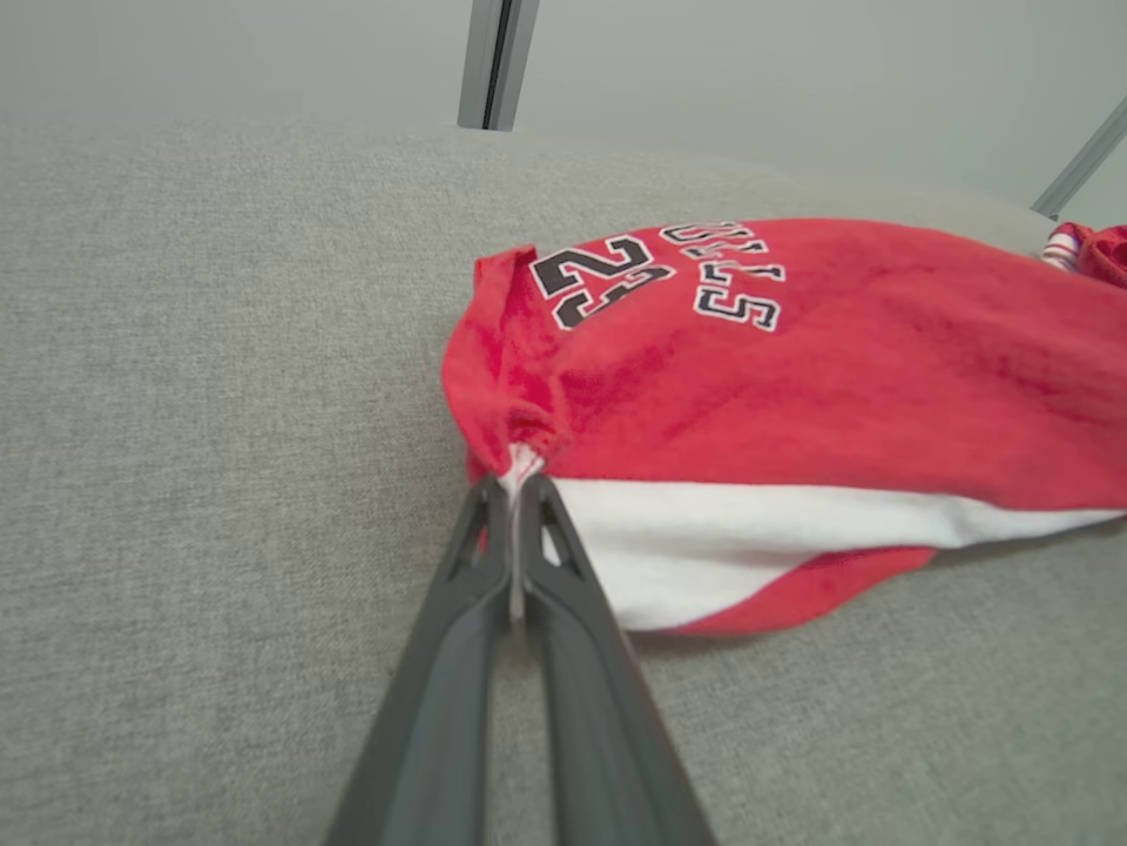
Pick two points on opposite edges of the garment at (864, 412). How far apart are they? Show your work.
Real size ≈ 10.4 cm
Edge pixels: (835, 221), (890, 575)
Apparent size = √((890 - 835)² + (575 - 221)²) = 358 px
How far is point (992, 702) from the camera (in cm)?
15.0
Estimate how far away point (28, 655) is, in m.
0.107
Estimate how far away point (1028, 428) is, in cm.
16.8
